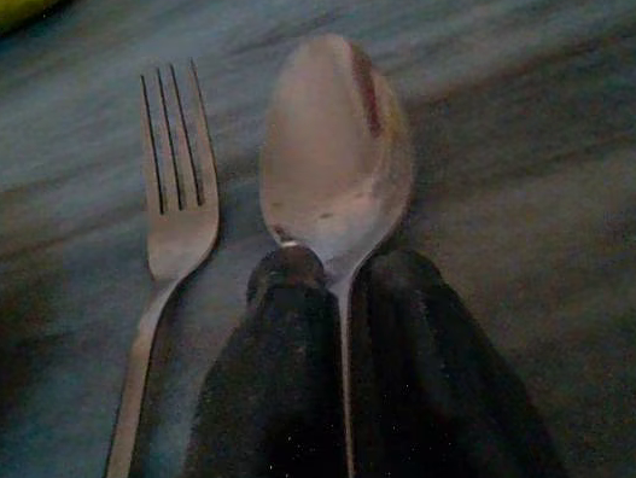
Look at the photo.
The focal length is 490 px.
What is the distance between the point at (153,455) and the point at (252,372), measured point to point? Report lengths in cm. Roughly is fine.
4 centimetres
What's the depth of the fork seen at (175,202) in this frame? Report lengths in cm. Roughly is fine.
13 centimetres
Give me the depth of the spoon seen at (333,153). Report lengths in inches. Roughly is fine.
5 inches
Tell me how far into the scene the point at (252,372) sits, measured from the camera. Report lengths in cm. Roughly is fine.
6 centimetres
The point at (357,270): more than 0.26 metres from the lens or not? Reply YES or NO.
NO
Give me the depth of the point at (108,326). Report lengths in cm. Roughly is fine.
11 centimetres
